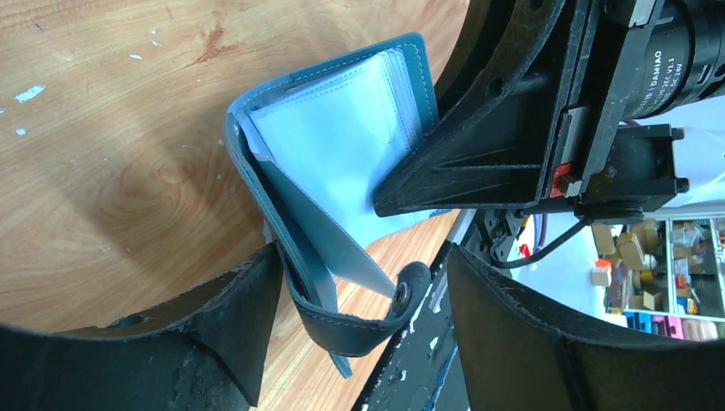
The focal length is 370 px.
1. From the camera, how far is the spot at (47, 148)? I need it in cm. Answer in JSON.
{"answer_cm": 12.3}
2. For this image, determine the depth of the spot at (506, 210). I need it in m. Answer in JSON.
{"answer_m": 0.392}
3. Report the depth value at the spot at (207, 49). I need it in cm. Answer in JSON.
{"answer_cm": 16.8}
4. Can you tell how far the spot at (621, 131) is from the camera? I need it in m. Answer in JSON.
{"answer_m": 0.335}
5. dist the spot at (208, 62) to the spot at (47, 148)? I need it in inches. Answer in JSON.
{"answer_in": 2.9}
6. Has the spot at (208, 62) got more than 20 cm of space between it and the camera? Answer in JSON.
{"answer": false}
